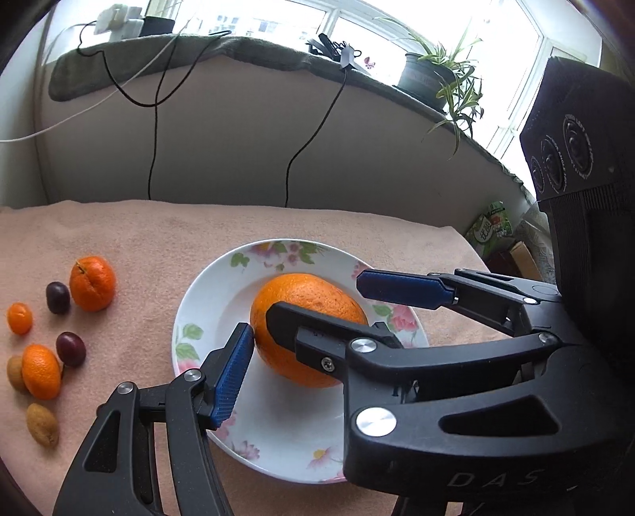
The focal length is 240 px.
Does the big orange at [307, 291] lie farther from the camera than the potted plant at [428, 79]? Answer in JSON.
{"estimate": false}
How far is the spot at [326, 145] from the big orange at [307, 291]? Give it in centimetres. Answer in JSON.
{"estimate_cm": 33}
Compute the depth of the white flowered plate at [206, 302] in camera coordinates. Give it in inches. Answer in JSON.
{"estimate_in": 6}
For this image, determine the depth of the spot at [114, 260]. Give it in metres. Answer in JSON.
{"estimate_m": 0.16}
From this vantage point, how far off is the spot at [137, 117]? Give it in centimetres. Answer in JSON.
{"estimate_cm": 24}
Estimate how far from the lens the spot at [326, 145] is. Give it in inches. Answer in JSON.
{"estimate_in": 15}
